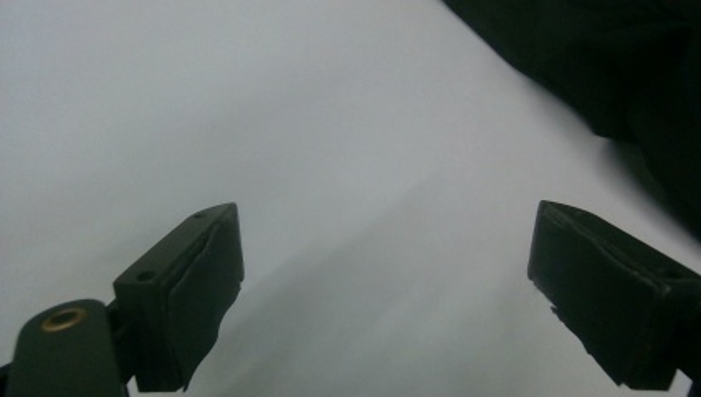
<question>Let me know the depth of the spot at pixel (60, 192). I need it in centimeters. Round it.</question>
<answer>approx. 13 centimetres</answer>
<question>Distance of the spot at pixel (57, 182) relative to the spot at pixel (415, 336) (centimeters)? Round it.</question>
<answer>approx. 15 centimetres</answer>
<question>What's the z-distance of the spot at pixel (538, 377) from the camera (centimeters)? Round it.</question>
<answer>approx. 13 centimetres</answer>
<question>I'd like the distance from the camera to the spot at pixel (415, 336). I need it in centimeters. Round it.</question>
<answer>approx. 13 centimetres</answer>
